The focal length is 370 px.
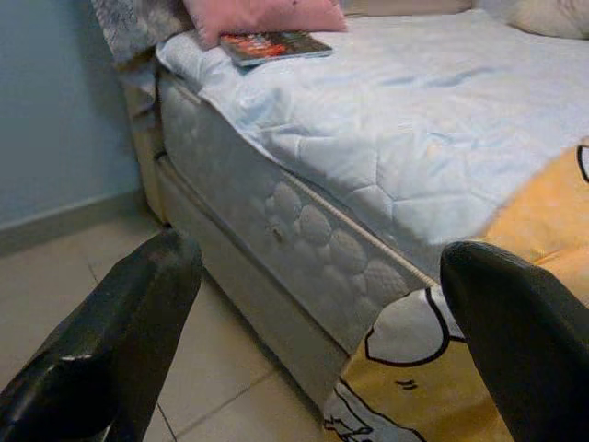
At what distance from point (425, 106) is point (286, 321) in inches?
17.97

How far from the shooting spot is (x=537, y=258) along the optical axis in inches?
13.73

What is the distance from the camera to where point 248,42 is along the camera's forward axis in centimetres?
77.5

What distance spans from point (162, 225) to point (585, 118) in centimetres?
109.6

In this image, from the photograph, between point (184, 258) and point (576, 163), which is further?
point (576, 163)

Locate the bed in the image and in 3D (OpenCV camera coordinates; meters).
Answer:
(386,156), at (0.124, -0.081, 0.493)

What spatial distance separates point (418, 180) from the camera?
1.487 feet

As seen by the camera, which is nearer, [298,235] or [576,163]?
[576,163]

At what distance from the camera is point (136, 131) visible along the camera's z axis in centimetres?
101.0

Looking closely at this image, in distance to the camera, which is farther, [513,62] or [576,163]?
[513,62]

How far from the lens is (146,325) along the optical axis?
0.07m

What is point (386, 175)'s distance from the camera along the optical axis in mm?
475

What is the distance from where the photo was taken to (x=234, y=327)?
3.056 feet

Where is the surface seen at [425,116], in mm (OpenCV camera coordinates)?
(201, -154, 565)

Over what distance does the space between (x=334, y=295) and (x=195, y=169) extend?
47.4 centimetres

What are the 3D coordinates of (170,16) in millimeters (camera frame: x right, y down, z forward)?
(-275, -452, 832)

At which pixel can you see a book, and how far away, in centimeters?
(275, 46), 76.8 centimeters

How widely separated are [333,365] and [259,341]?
13.22 inches

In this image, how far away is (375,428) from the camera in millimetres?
460
